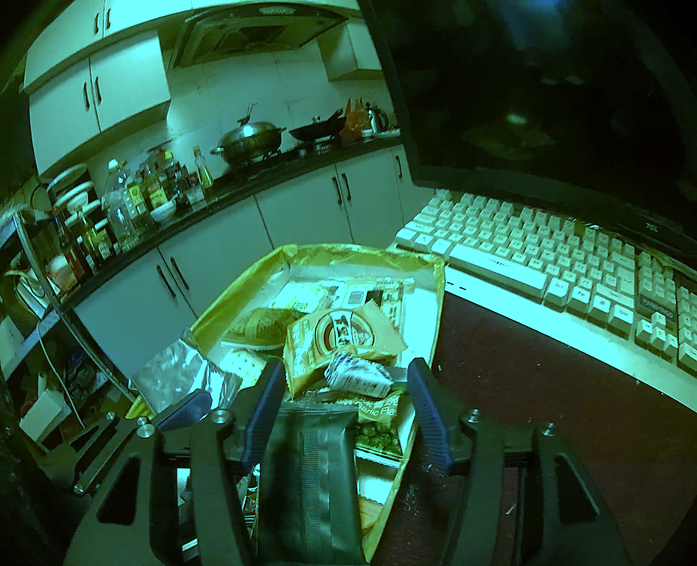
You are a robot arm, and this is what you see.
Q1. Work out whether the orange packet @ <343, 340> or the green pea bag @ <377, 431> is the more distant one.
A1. the orange packet

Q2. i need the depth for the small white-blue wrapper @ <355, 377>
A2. about 5.5 in

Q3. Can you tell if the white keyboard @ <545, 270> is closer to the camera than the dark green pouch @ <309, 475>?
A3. no

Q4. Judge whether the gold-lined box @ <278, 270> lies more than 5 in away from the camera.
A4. yes

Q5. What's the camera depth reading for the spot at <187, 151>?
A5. about 40.2 in

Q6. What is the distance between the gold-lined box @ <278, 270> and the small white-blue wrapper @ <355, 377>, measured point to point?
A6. about 7.7 in

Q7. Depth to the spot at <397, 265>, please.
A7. about 10.4 in

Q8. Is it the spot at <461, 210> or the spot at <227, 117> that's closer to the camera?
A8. the spot at <461, 210>

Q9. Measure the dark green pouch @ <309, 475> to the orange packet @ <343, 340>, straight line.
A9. about 3.6 in

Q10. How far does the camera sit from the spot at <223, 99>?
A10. about 40.3 in

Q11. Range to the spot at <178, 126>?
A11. about 36.9 in

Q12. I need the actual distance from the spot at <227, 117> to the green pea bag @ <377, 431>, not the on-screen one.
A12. about 60.2 in

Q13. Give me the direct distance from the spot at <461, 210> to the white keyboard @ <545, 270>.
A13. about 5.3 in

